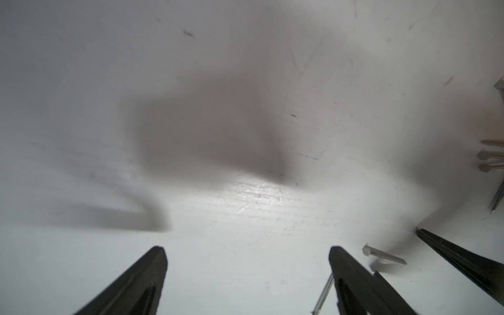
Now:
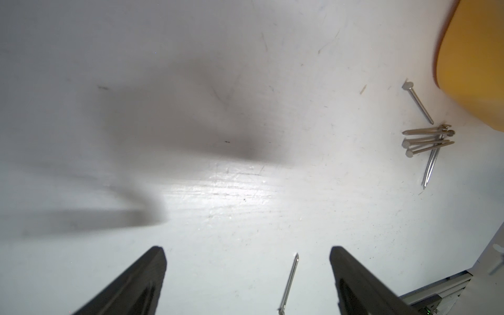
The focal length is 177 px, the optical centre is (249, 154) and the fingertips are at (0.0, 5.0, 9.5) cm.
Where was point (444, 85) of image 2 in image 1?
out of view
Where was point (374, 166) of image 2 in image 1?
[441, 175]
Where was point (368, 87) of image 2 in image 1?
[455, 80]
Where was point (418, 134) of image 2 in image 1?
[500, 146]
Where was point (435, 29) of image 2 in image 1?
out of view
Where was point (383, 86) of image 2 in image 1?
[471, 81]
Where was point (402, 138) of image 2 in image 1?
[480, 148]
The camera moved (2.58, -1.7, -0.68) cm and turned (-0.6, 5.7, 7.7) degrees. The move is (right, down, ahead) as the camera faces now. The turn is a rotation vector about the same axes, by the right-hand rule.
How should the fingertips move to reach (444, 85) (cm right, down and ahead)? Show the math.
In image 1: out of view, so can't triangulate
Depth by eye ≈ 15.5 cm
Right of the camera ≈ 17.2 cm
Down from the camera ≈ -5.6 cm
From the fingertips = (right, down, depth) - fingertips = (17.2, -5.6, 15.5) - (0.0, 5.0, 9.5) = (17.2, -10.6, 6.0) cm
Between the fingers? no
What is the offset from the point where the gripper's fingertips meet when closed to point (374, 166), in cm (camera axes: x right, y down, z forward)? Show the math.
In image 1: (441, 175)
Lens distortion: small
With the camera's turn undone = (441, 175) rotated by (0.6, -5.7, -7.7) degrees = (407, 149)
Shift in x = 407 - 374 = 33 px
Pixels from centre = 407 - 249 = 158 px
Depth = (focal length × move right - pixels from centre × move ahead) / shift = (177 × 2.58 - 158 × (-0.68)) / 33 = (456.66 - (-107.44)) / 33 = 564.1 / 33 = 17.1 cm
Right of the camera = (x - centre x) × depth / focal length = (374 - 249) × 17.1 / 177 = 12.1 cm
Down from the camera = (y - centre y) × depth / focal length = (166 - 154) × 17.1 / 177 = 1.2 cm
From the fingertips = (right, down, depth) - fingertips = (12.1, 1.2, 17.1) - (0.0, 5.0, 9.5) = (12.1, -3.8, 7.6) cm
Between the fingers? no
